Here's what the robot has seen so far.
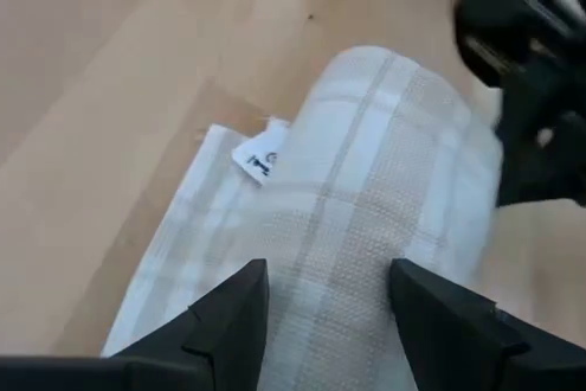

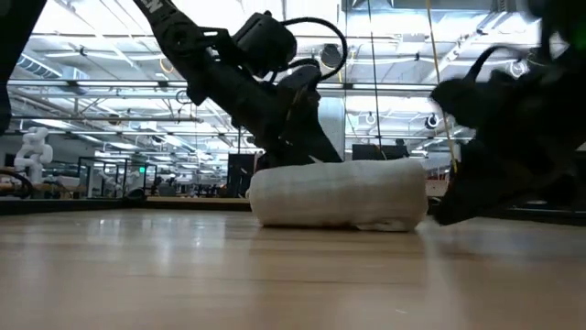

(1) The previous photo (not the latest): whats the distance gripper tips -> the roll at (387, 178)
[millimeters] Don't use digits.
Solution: Forty-three millimetres.
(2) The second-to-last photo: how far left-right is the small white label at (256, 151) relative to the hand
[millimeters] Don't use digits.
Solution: Twenty-nine millimetres to the left.
